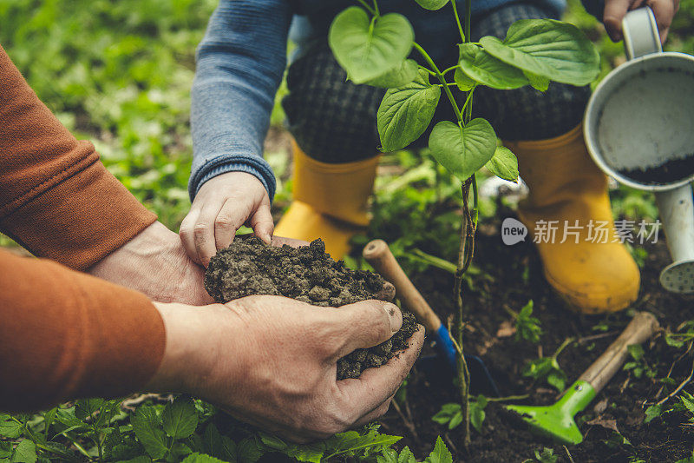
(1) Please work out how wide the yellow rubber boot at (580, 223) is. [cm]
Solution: Around 8.1 cm.
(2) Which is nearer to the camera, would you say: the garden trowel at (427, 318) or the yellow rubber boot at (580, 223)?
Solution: The garden trowel.
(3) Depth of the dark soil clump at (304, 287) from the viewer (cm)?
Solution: Around 43.5 cm.
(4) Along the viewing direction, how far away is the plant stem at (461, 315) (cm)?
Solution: Around 46.8 cm.
